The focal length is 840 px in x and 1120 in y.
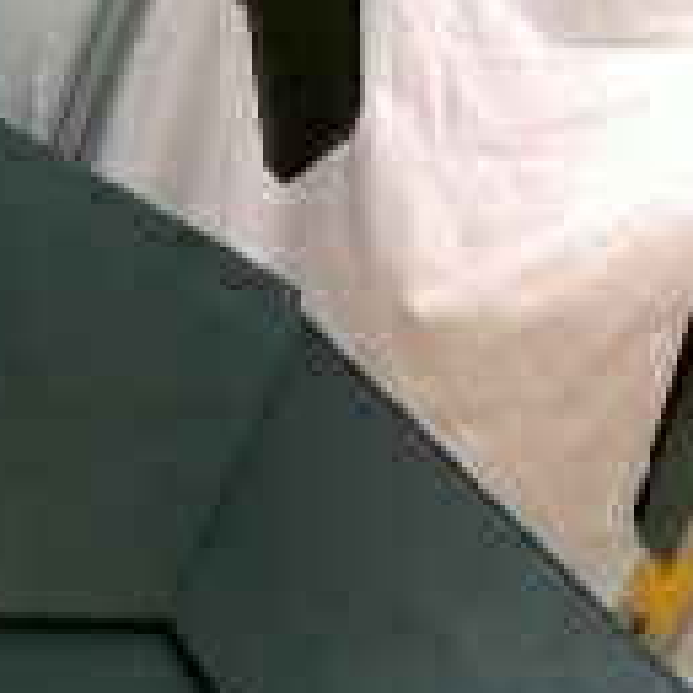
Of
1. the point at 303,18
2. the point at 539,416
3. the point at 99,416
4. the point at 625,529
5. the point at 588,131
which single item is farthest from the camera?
the point at 588,131

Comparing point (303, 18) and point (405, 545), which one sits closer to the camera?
point (303, 18)

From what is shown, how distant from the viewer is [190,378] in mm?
568

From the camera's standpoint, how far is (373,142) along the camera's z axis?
772 millimetres

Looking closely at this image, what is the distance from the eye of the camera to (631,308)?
60.7cm

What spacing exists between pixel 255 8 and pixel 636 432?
0.509 meters

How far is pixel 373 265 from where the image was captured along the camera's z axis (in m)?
0.738

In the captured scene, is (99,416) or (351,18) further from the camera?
(99,416)

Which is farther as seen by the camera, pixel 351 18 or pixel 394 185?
pixel 394 185

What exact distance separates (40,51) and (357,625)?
0.765 m

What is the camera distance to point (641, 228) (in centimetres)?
61.9

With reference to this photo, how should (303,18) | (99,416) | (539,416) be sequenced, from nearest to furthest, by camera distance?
(303,18), (99,416), (539,416)

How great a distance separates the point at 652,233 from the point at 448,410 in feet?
0.610

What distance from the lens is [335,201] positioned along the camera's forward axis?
0.782 m

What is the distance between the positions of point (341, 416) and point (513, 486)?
0.142 m

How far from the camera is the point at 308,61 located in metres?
0.154

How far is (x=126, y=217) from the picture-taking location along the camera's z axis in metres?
0.548

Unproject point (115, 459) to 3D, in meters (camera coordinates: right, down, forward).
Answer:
(-0.136, 0.051, 0.508)

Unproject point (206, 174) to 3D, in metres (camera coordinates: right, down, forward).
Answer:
(-0.145, -0.133, 0.919)

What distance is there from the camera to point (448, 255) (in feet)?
2.309

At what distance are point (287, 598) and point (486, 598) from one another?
0.124 metres

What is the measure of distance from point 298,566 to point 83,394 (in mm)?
150

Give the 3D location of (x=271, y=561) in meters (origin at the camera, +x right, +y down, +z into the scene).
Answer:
(-0.048, 0.104, 0.538)
